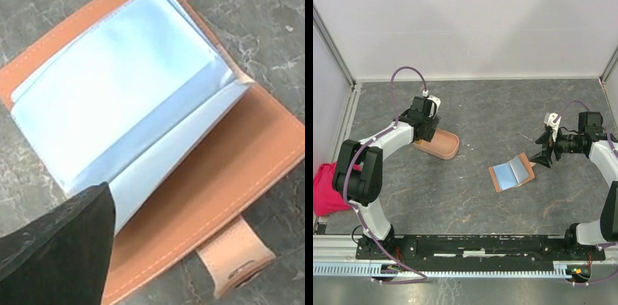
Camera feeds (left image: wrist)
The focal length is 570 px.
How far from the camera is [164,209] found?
0.220 m

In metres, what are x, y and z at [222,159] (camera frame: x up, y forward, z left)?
(-0.003, 0.220, -0.028)

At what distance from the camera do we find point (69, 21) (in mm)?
296

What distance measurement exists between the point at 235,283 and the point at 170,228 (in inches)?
1.28

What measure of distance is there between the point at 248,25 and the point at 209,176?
101mm

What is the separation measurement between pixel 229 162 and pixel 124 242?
5.0 cm

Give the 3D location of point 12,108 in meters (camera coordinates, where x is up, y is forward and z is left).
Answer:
(0.022, 0.293, 0.066)

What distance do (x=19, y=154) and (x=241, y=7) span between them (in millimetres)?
133

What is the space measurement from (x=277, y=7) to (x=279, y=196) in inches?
3.79

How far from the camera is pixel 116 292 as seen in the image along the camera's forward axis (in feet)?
0.686

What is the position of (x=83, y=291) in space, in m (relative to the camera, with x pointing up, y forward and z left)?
(-0.030, 0.128, 0.014)

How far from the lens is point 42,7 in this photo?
0.309 m

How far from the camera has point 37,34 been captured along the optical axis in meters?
0.307

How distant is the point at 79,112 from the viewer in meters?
0.278

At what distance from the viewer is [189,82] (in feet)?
0.881

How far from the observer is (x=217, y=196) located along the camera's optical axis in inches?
8.32

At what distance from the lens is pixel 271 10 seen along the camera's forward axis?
28.1 cm
